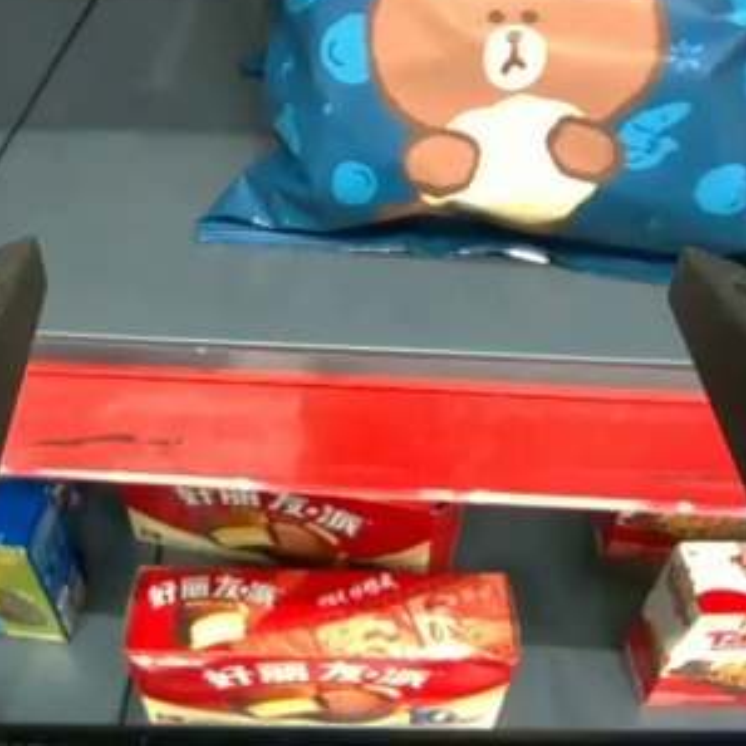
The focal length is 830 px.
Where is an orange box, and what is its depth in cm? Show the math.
Location: (267, 646)
Endpoints: (128, 645), (515, 649)
Size in pixels = √((515 − 128)² + (649 − 645)²) = 387 px
Real size ≈ 23.9 cm
Depth = focal length × real size / size in pixels = 830 × 23.9 / 387 = 51.3 cm
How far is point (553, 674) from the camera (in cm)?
58.6
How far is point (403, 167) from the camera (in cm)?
25.5
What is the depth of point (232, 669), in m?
0.519
